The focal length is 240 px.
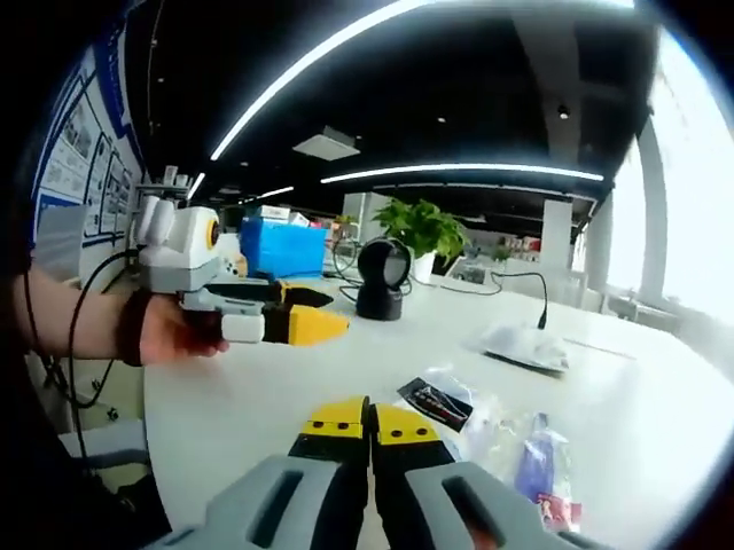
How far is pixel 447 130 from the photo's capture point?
2912mm

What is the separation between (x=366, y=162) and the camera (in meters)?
4.478

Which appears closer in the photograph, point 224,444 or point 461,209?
point 224,444

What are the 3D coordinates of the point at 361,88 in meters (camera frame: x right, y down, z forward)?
(-0.241, -2.367, 2.253)

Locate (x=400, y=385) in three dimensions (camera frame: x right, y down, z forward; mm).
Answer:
(18, 98, 218)

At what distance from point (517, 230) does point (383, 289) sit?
580.2 centimetres

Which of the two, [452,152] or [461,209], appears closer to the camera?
[452,152]

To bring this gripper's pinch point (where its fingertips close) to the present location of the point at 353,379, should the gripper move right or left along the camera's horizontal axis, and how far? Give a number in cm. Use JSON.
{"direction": "left", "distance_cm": 3.8}

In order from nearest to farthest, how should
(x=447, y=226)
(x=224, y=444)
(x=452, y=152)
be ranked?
(x=224, y=444), (x=447, y=226), (x=452, y=152)

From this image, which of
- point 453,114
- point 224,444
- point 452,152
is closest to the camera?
point 224,444

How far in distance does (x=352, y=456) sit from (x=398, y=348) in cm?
24.1

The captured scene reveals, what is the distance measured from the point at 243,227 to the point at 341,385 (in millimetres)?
599

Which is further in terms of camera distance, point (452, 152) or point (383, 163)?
point (383, 163)

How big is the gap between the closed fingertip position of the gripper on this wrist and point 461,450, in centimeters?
7.1

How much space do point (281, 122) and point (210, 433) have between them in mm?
4278

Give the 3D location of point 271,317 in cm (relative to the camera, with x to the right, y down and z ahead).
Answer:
(-8.3, 2.6, 16.9)

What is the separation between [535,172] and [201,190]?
25.469 ft

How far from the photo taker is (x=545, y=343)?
1.025ft

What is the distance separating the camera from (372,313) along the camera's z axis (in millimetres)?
402

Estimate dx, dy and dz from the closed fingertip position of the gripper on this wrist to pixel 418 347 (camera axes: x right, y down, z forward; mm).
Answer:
(37, 30, 184)

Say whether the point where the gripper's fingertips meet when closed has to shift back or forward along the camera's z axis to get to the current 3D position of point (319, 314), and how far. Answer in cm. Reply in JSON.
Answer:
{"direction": "forward", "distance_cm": 6.0}

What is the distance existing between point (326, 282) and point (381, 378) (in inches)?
18.30

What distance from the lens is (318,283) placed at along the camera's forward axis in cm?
62.7

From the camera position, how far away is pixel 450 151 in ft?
11.606

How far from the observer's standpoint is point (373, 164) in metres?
4.528

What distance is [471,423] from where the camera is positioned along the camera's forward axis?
15.3 cm

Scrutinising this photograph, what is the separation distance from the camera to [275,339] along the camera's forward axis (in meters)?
0.171
